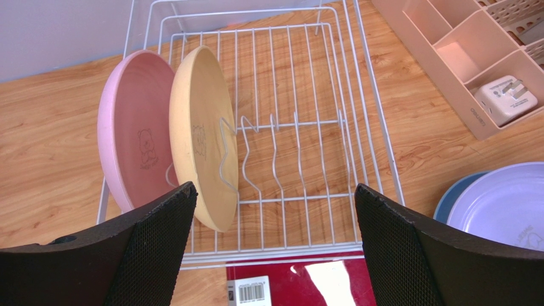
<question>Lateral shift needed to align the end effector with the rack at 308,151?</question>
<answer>Right by 49 mm.</answer>
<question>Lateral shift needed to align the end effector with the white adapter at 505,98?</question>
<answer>Right by 315 mm.</answer>
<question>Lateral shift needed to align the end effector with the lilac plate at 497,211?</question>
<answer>Right by 281 mm.</answer>
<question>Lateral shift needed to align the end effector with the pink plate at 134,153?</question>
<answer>Left by 143 mm.</answer>
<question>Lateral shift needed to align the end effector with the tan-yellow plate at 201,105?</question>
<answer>Left by 85 mm.</answer>
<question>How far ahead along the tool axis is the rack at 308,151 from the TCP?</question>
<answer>193 mm.</answer>
